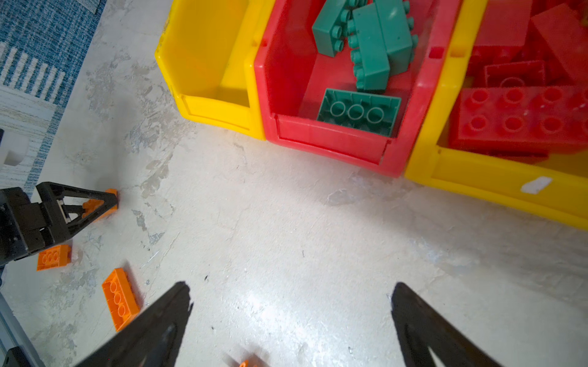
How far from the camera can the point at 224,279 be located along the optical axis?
226 millimetres

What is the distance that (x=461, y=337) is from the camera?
6.5 centimetres

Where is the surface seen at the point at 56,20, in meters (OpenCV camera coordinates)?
(-0.480, -0.309, 0.423)

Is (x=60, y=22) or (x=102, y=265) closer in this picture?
(x=102, y=265)

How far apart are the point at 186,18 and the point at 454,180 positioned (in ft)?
0.90

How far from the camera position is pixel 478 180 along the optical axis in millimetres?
129

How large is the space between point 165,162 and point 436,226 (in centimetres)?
32.1

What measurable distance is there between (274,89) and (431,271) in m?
0.18

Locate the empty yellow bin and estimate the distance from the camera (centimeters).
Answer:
[216, 110], 21.4 centimeters

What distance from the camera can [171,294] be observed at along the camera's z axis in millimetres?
84

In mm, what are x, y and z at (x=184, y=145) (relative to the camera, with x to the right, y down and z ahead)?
(-143, -45, 280)

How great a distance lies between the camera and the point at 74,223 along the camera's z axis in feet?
0.82

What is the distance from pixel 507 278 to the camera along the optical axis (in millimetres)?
146

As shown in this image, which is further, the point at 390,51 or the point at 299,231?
the point at 299,231

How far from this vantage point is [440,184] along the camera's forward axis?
0.14m

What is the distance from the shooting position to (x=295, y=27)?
0.568 ft

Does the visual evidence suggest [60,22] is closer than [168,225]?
No

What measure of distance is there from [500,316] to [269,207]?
0.20 meters
